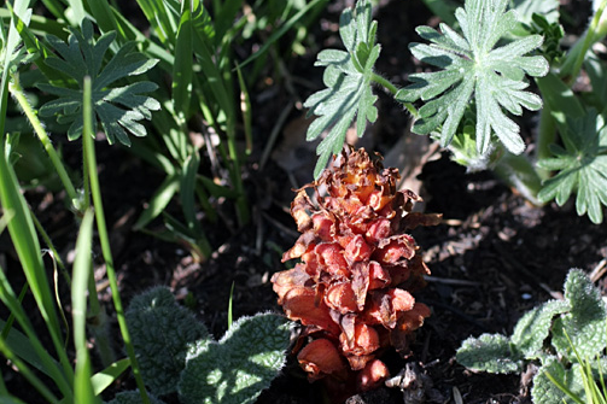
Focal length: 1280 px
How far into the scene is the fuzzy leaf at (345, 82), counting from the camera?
Approximately 39.4 cm.

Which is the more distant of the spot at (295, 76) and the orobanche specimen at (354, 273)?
The spot at (295, 76) is deeper.

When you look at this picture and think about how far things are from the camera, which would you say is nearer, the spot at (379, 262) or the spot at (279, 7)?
the spot at (379, 262)

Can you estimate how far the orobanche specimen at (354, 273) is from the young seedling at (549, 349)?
Looks like 7.1 cm.

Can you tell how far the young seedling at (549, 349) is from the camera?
Estimated at 40.7 cm.

